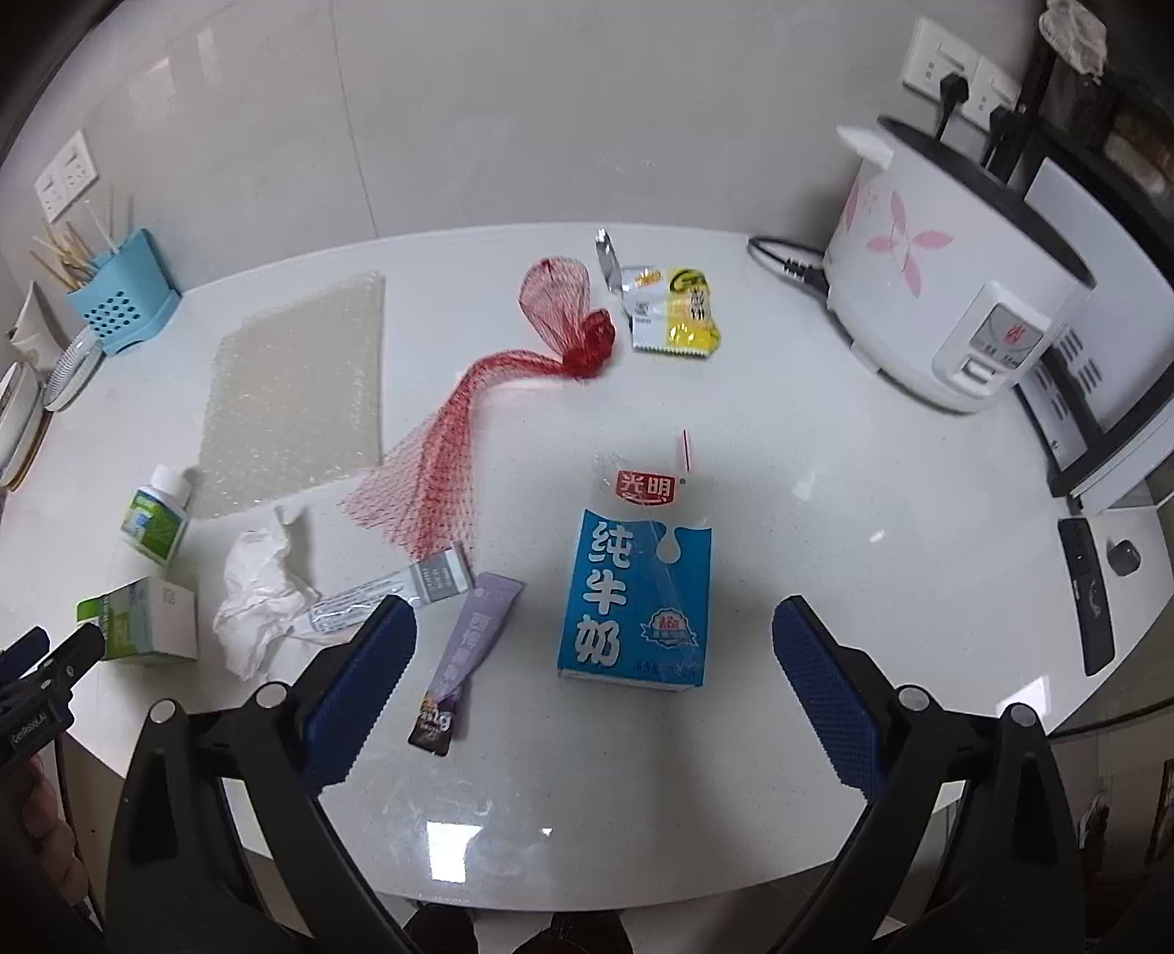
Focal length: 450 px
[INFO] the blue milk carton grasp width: 62 mm
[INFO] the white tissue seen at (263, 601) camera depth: 213 mm
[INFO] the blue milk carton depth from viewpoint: 197 mm
